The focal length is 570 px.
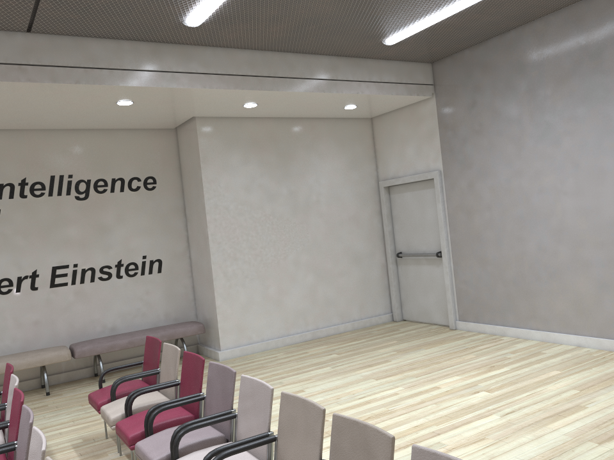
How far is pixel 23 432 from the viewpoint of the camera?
3409 mm

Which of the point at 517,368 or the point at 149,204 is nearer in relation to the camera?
the point at 517,368

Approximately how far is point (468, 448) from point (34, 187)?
6436 millimetres

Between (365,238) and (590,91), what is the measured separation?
422cm

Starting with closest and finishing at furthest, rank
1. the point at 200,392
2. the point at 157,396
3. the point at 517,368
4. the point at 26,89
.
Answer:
1. the point at 200,392
2. the point at 157,396
3. the point at 26,89
4. the point at 517,368

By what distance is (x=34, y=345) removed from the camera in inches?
302

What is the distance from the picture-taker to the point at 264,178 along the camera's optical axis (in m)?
8.64

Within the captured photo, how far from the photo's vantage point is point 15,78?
5.54 metres

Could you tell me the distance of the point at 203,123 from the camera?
817 cm

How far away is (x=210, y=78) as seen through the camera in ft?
21.7

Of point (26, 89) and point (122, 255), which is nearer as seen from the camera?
point (26, 89)

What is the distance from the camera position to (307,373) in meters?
6.94

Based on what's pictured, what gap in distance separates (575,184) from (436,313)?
3.15m

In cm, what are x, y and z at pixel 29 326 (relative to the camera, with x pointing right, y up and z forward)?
(-374, -130, 764)

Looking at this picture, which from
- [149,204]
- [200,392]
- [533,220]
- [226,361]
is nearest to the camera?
[200,392]

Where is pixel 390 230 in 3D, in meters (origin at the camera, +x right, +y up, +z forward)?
(1.41, -0.01, 9.64)

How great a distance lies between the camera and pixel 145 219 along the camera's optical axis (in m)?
8.53

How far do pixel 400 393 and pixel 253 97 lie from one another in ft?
13.2

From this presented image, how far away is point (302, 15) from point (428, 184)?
381cm

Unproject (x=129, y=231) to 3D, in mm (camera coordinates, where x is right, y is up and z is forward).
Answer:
(-2636, -19, 8393)

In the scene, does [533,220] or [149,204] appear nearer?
[533,220]

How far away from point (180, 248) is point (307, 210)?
6.81 feet

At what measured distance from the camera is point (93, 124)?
7.84 meters
